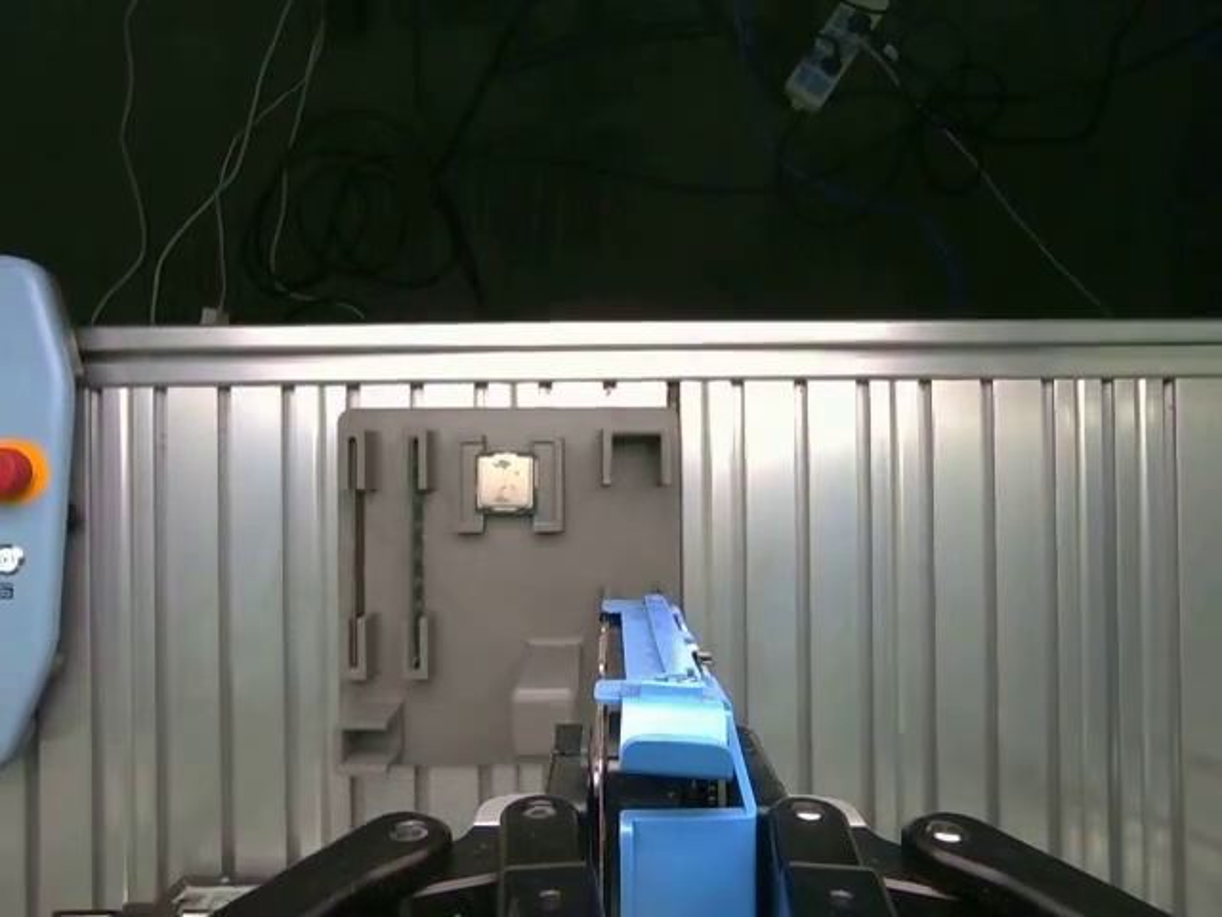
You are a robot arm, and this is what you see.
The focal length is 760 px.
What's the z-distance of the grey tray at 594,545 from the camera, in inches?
Approximately 18.2 inches.
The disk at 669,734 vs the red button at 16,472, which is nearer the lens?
The disk.
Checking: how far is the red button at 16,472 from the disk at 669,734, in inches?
Approximately 17.5 inches.
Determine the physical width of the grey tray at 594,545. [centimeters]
Approximately 20.3 centimeters.
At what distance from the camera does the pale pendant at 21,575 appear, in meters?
Approximately 0.425 meters.
